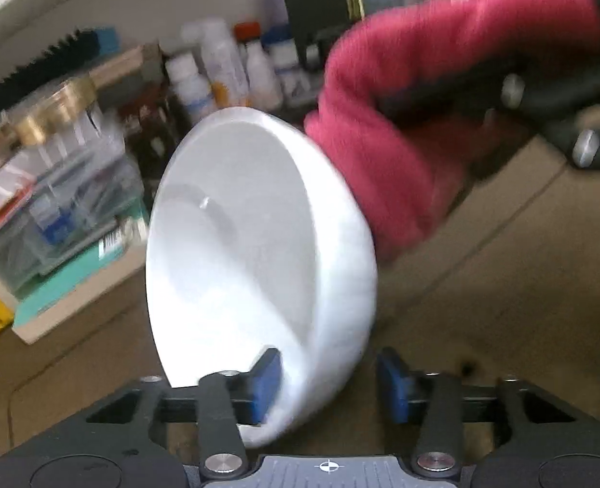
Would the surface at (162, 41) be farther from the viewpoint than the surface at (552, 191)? Yes
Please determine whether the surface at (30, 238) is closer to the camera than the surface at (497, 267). No
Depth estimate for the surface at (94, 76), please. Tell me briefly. Around 27.7 cm.
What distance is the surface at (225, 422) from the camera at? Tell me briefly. It's roughly 7.4 cm from the lens.
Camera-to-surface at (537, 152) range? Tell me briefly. It's roughly 24.6 cm from the lens.
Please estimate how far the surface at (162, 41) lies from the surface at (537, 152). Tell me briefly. Approximately 37.6 cm.
